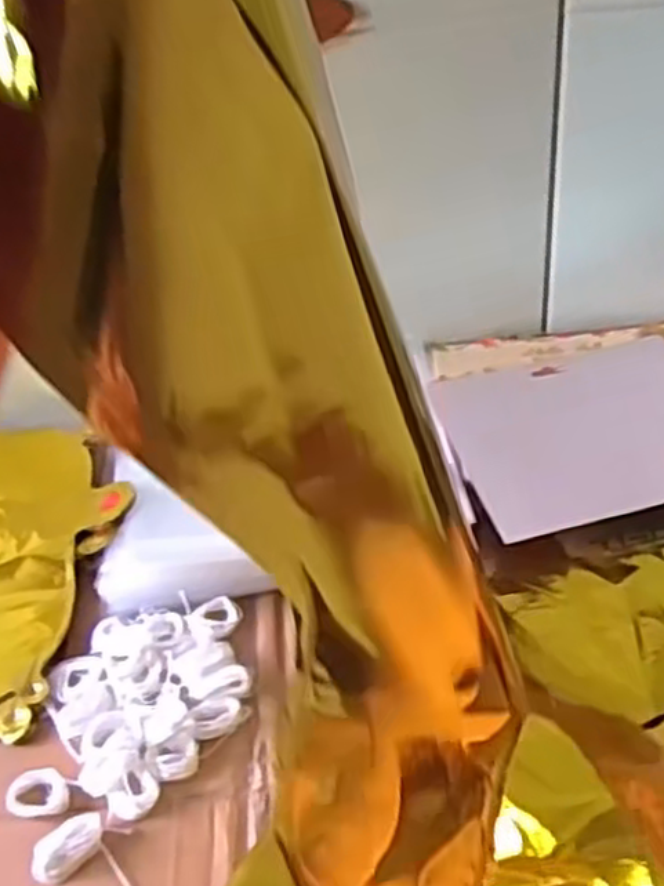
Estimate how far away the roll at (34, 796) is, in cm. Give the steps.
Edge pixels: (5, 793), (72, 793)
True size: about 3.4 cm
Size in the image = 72 - 5 = 67 px
Focal length: about 970 px
Depth = focal length * true size / size in the image = 970 * 3.4 / 67 = 49.2 cm
